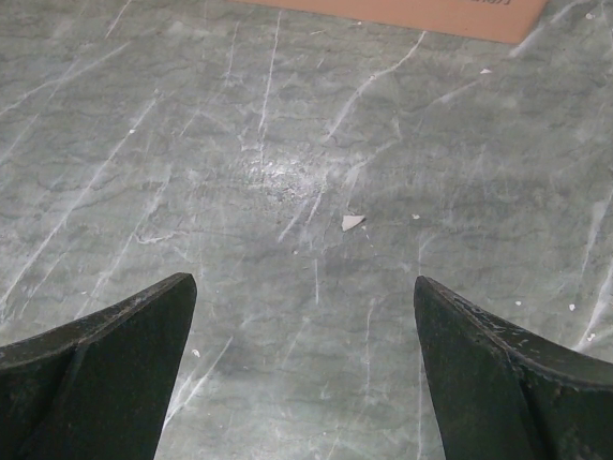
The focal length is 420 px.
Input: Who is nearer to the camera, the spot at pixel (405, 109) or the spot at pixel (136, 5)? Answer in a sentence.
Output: Between the spot at pixel (405, 109) and the spot at pixel (136, 5), the one closer to the camera is the spot at pixel (405, 109).
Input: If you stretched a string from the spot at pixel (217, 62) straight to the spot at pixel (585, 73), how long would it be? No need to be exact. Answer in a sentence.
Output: distance from the spot at pixel (217, 62) to the spot at pixel (585, 73) is roughly 7 inches
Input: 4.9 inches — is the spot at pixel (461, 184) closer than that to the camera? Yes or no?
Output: No.
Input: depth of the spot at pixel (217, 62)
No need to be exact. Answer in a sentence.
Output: In camera coordinates, the spot at pixel (217, 62) has a depth of 9 inches.
